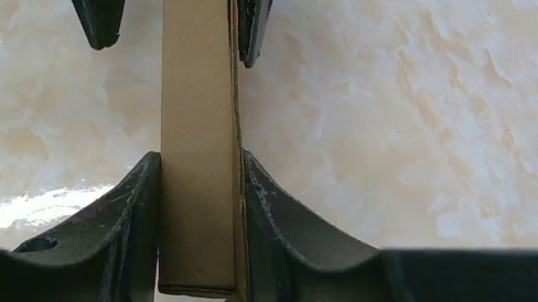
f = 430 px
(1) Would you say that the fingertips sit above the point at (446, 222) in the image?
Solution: yes
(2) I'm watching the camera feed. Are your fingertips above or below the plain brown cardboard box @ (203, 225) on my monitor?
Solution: above
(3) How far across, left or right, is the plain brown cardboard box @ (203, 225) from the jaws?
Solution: 0.001 m to the right
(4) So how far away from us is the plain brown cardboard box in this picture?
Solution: roughly 0.130 m
